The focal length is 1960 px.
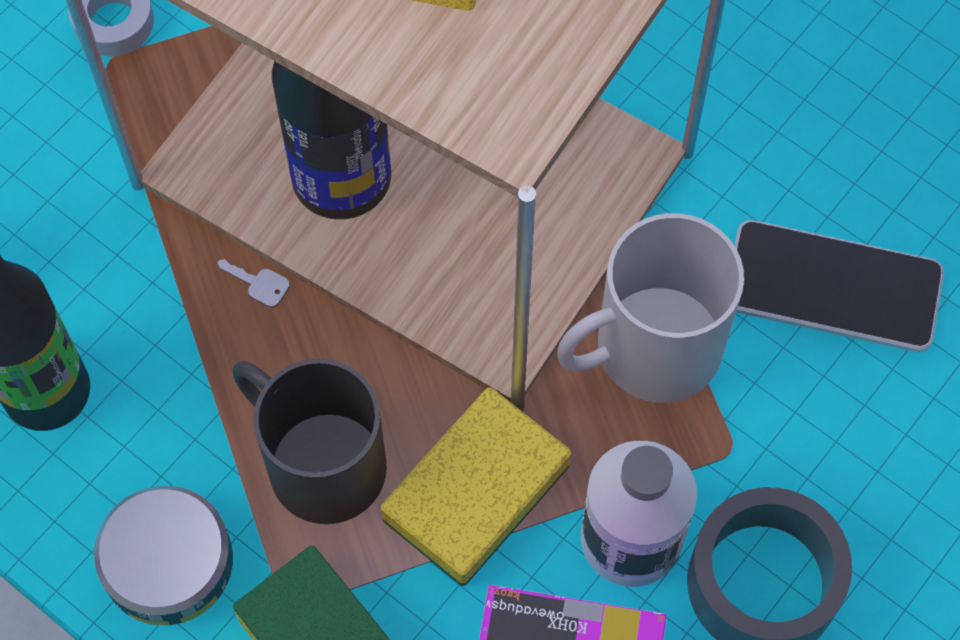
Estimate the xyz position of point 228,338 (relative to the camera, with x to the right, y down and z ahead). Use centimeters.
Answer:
(-17.0, 1.3, 133.1)

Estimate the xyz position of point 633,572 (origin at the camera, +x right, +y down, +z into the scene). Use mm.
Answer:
(96, 158, 1231)

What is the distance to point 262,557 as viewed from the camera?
1.27 m

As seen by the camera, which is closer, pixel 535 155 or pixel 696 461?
pixel 535 155

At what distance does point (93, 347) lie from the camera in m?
1.33

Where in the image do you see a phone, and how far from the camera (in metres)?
[838, 286], 1.340 metres

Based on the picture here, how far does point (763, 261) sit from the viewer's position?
1347mm

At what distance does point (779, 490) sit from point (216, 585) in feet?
1.18

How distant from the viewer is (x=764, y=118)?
1.40 metres

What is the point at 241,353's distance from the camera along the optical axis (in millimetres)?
1327

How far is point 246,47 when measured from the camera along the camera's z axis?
55.48 inches

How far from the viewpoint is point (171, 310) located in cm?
134.2

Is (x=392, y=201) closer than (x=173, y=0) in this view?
No

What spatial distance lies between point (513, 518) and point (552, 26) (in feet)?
1.13

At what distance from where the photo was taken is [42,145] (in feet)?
4.57

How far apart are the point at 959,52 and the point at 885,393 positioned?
0.902 ft

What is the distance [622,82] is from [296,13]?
402mm

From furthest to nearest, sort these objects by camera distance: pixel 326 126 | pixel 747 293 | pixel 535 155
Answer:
pixel 747 293
pixel 326 126
pixel 535 155
